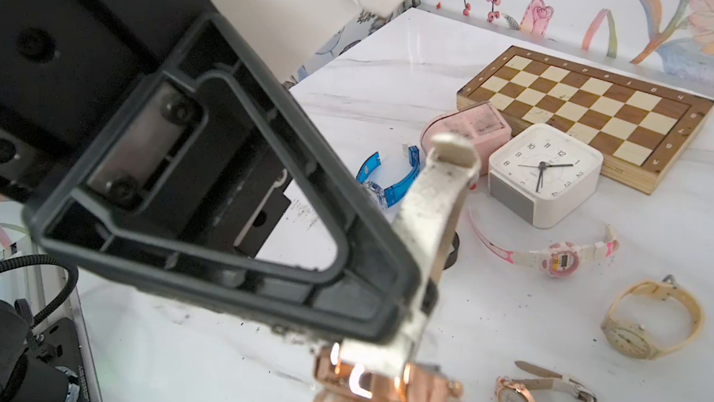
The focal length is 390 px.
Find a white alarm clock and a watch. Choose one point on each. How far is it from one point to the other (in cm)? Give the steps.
White alarm clock: at (544, 168), depth ≈ 39.5 cm
Watch: at (628, 336), depth ≈ 30.4 cm
Offset in the image plane ≈ 13.5 cm
Depth offset = 39.5 - 30.4 = 9.1 cm
Total distance = √(offset in the image plane² + depth offset²) = √(13.5² + 9.1²) = 16.3 cm
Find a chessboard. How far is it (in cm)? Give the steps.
Location: (640, 121)
Opposite edges: (487, 66), (684, 149)
Apparent span = √((684 - 487)² + (149 - 66)²) = 214 px
Real span ≈ 24.2 cm
Distance from the camera = focal length · real span / apparent span = 390 · 24.2 / 214 = 44.1 cm
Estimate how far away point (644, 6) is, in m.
0.495
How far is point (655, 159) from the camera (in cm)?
37.7
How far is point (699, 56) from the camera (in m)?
0.474
